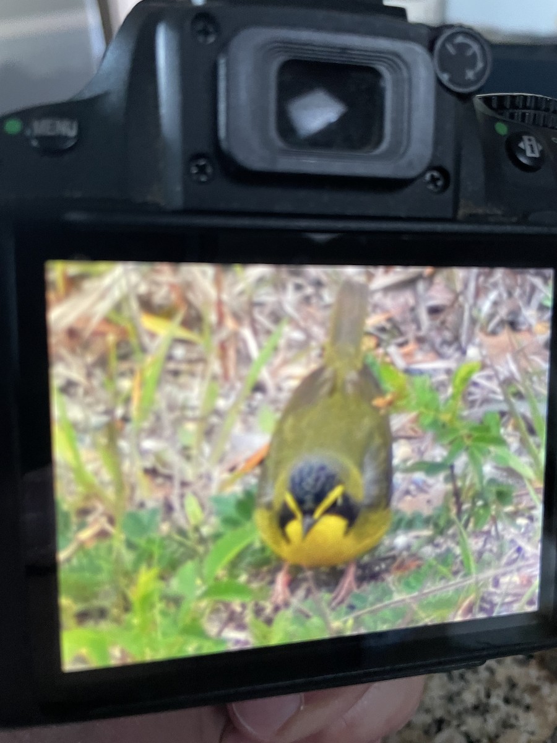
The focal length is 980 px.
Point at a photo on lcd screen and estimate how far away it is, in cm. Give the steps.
Position in the image: (291, 450)
Edge pixels: (57, 480), (543, 420)
Size in pixels = √((543 − 57)² + (480 − 420)²) = 490 px
True size ≈ 5.9 cm
Distance from the camera = focal length × true size ÷ size in pixels = 980 × 5.9 ÷ 490 = 11.8 cm
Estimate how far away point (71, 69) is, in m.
0.15
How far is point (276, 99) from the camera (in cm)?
11.2
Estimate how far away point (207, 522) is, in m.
0.12
